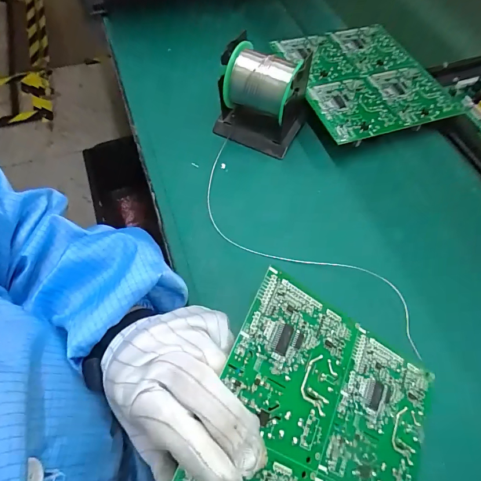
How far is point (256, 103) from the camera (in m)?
0.331
